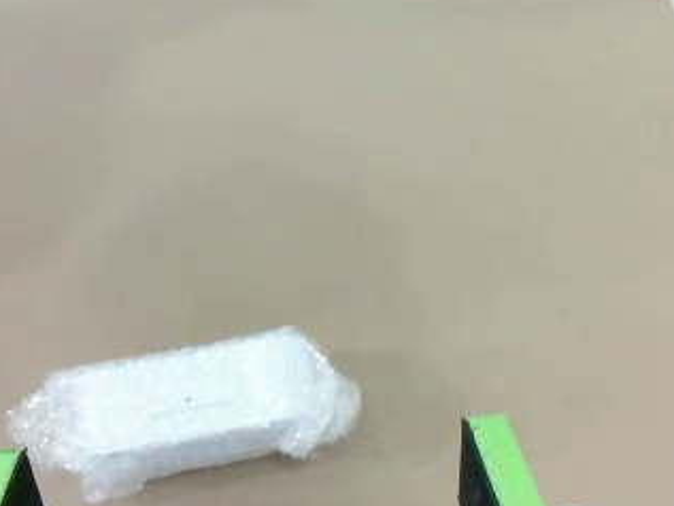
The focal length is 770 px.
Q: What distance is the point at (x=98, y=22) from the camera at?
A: 59.5 cm
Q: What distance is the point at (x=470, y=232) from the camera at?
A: 52.3 cm
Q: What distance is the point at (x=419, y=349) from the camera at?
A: 49.3 cm
